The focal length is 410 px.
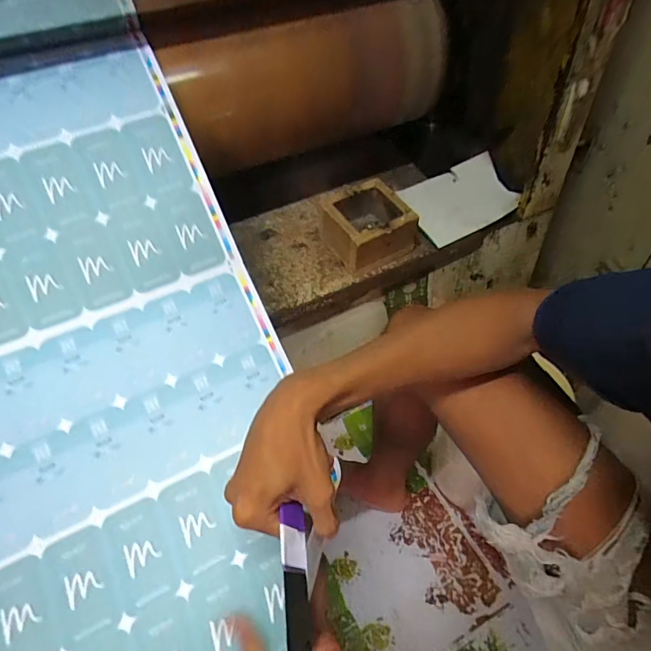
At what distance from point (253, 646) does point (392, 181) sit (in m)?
0.83

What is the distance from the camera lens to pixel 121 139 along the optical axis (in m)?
0.47

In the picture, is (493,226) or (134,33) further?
(493,226)

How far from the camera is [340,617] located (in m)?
0.66

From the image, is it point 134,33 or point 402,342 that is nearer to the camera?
point 402,342

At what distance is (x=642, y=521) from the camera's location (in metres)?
0.36

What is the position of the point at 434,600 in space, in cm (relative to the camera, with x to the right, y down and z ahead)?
(17.6, 44.6, 67.0)

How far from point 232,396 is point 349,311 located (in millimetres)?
332

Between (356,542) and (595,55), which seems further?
(356,542)

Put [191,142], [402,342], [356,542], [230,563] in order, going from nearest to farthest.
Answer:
[402,342], [230,563], [191,142], [356,542]

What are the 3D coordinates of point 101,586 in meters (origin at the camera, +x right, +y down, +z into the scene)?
(-0.209, 0.244, 0.385)

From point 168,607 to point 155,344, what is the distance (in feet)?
0.84

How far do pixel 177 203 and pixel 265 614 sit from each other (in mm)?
429

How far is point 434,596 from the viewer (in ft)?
2.21

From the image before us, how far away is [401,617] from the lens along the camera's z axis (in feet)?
2.15

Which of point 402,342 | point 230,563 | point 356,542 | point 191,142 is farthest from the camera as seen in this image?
point 356,542

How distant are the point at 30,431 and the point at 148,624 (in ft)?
0.71

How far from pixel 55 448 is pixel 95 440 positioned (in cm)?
3.7

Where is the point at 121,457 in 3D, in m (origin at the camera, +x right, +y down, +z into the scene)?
(-0.210, 0.136, 0.425)

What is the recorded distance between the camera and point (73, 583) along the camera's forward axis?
15.17 inches

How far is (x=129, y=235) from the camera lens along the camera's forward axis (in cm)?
47.1

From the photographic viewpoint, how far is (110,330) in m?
0.46

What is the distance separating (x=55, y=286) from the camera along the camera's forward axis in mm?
451
